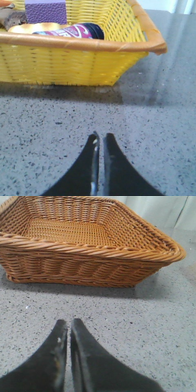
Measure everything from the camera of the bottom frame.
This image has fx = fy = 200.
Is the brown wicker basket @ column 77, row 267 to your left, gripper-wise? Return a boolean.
false
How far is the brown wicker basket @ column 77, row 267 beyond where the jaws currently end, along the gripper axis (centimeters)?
around 13.1cm
